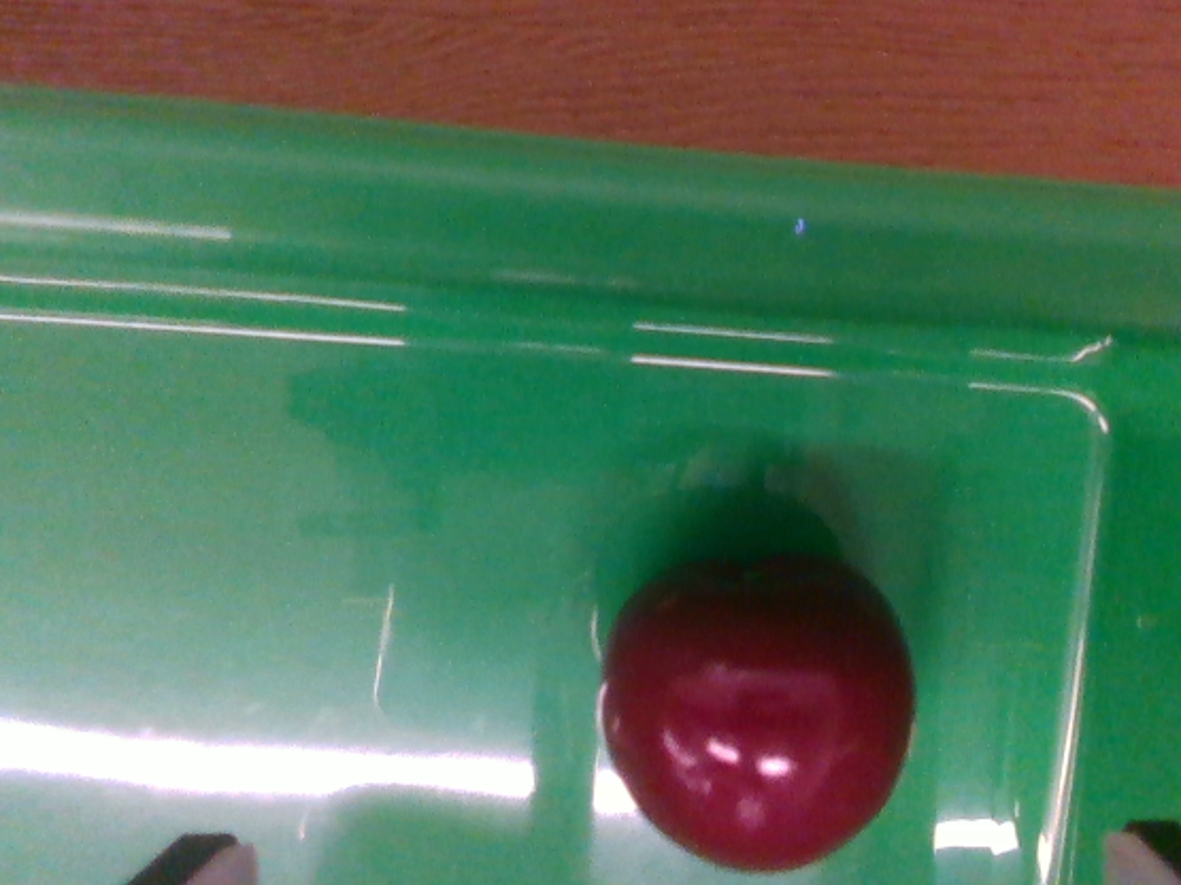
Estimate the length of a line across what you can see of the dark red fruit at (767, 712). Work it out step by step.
Physical span ≈ 5.1 cm
Endpoints: (603, 712), (913, 712)
Span in pixels = 913 - 603 = 310 px
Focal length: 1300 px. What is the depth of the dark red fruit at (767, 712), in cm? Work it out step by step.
Distance = focal length · physical span / span in pixels = 1300 · 5.1 / 310 = 21.4 cm
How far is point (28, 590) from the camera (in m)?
0.228
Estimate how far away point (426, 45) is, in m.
0.224
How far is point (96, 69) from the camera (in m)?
0.219
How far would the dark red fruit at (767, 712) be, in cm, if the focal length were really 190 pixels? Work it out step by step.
Distance = focal length · physical span / span in pixels = 190 · 5.1 / 310 = 3.1 cm
